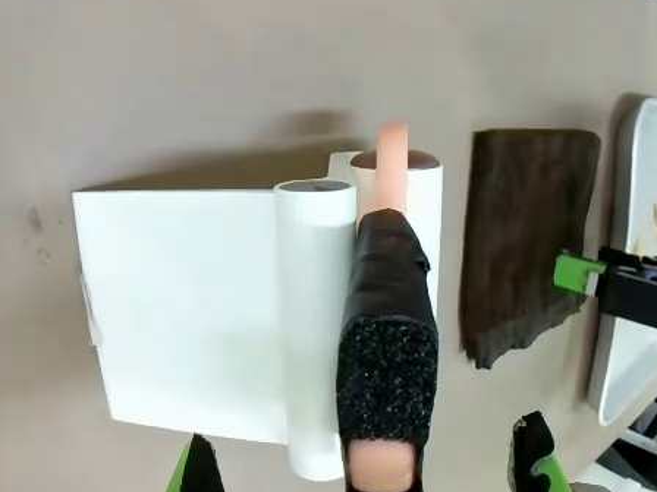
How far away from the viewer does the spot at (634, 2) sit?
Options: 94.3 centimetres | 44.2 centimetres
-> 44.2 centimetres
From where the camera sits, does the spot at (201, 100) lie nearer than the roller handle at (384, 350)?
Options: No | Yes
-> No
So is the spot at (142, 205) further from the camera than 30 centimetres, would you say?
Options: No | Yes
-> No
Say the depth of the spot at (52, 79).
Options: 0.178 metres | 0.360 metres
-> 0.178 metres
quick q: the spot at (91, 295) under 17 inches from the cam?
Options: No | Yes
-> Yes
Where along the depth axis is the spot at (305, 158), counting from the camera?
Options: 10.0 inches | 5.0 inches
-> 10.0 inches
